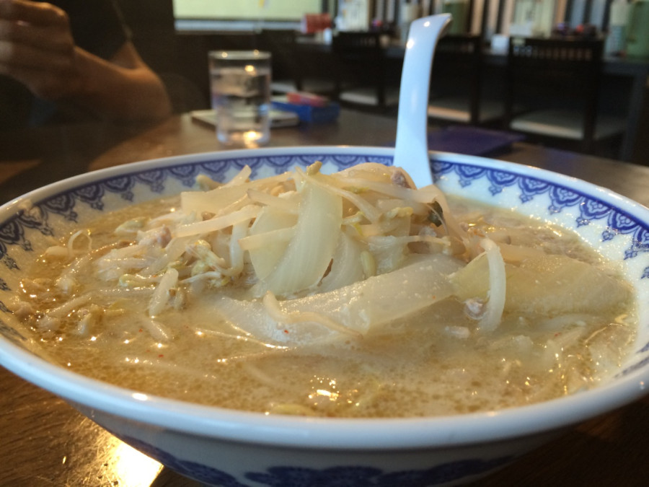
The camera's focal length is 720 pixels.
What's the depth of the sliced onion at (x=306, y=244) in this frame (centimeters)? Just the number. Answer: 23.3
How far is the sliced onion at (x=306, y=244) away from the drinking glass at (x=241, y=97) (centimeters)? Just the number. Answer: 34.2
how far the cabbage piece at (x=349, y=304) from the spoon handle at (x=417, y=97)
(in centimeters) Just the number. Answer: 18.5
What's the range from the camera to the drinking glass (centimeters)? Just the number. Answer: 55.1
Is the spoon handle further away from the camera than the spot at pixel (x=234, y=363)? Answer: Yes
How much distance separates the camera from the cabbage piece at (x=349, y=304) (centimeters)? Just the number. Answer: 21.5
